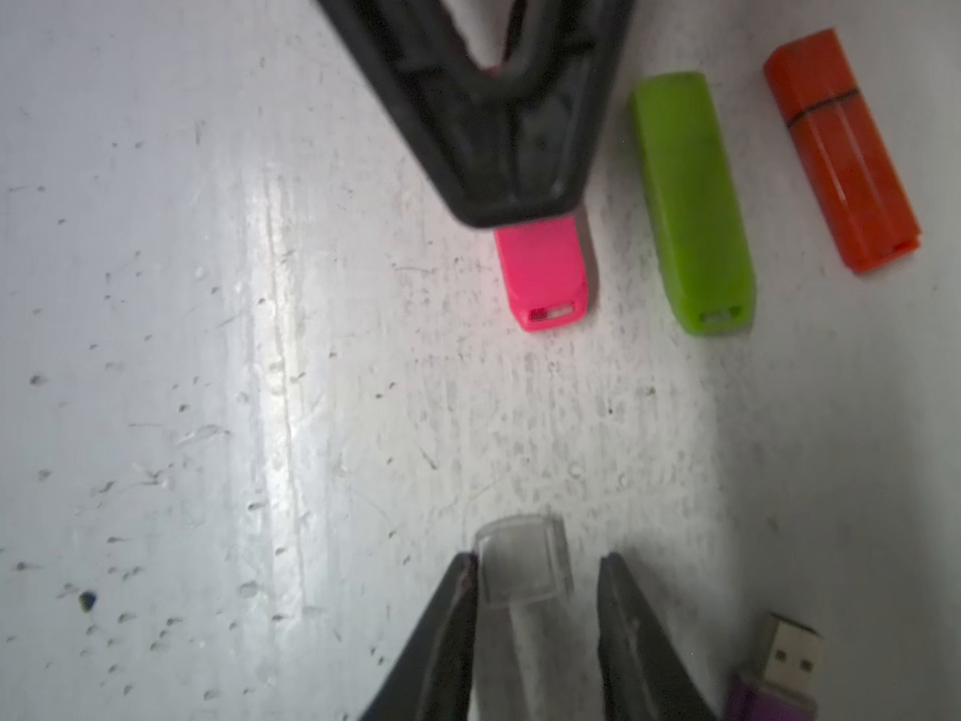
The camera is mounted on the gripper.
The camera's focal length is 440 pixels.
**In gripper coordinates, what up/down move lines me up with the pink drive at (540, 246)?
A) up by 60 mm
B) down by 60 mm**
A) up by 60 mm

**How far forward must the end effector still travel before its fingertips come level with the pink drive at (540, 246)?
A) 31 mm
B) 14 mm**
A) 31 mm

